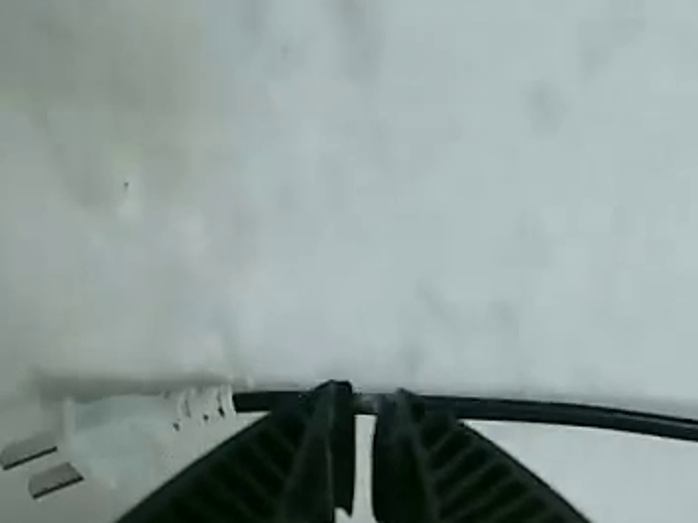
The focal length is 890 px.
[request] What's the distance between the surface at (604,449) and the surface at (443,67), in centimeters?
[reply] Somewhere around 10.1 cm.
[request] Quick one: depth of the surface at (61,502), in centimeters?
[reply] It's roughly 23.8 cm from the lens.
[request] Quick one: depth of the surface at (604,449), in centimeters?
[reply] It's 21.2 cm away.
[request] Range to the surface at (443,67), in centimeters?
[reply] Looks like 17.4 cm.
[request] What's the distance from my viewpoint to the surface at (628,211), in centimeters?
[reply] It's roughly 18.4 cm from the lens.
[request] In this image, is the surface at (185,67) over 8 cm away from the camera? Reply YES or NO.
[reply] YES
